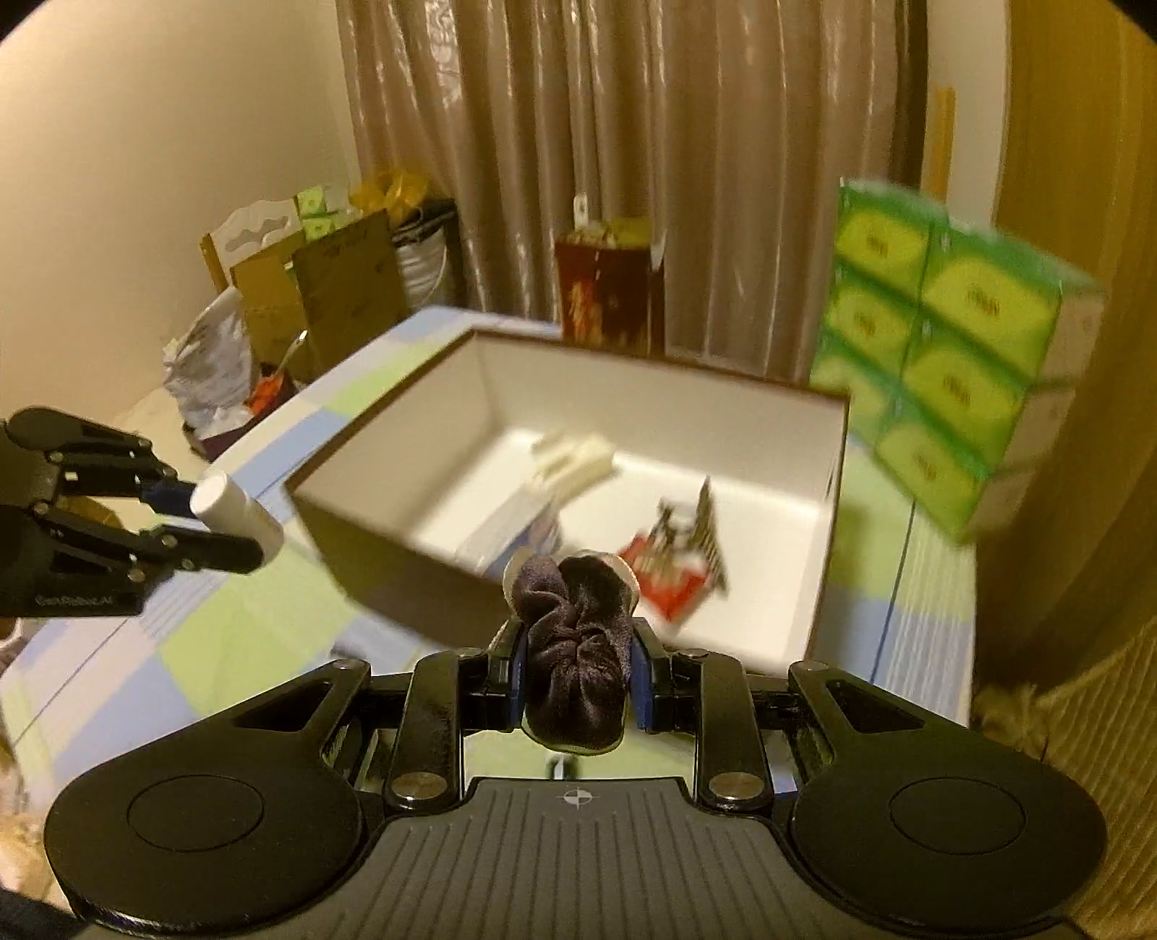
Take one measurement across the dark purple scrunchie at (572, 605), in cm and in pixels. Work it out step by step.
Physical size ~ 4.5 cm
Opposite edges: (570, 558), (573, 748)
Size in the image = sqrt((573 - 570)**2 + (748 - 558)**2) = 190 px
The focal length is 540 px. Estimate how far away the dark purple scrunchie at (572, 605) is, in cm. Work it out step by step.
Distance from the camera = focal length * physical size / size in the image = 540 * 4.5 / 190 = 12.8 cm
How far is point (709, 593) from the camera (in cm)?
36.4
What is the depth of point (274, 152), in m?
1.13
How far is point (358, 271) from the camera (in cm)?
115.5
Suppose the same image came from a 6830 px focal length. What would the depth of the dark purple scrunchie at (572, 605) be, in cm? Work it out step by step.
Distance from the camera = focal length * physical size / size in the image = 6830 * 4.5 / 190 = 161.8 cm
